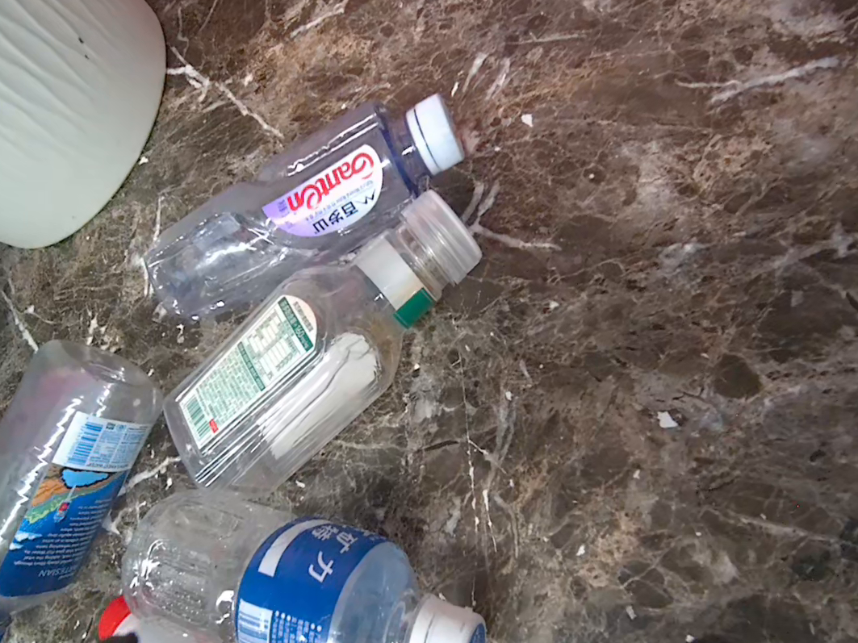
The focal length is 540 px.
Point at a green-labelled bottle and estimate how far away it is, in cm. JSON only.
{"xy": [286, 384], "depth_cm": 23.6}
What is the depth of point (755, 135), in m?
0.235
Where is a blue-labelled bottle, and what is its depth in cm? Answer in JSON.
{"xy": [311, 611], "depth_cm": 20.2}
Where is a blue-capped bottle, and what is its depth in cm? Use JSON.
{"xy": [41, 475], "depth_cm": 28.7}
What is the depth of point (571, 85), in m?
0.276
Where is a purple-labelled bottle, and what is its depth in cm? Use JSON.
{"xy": [311, 207], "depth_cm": 26.4}
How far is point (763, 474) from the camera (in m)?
0.206
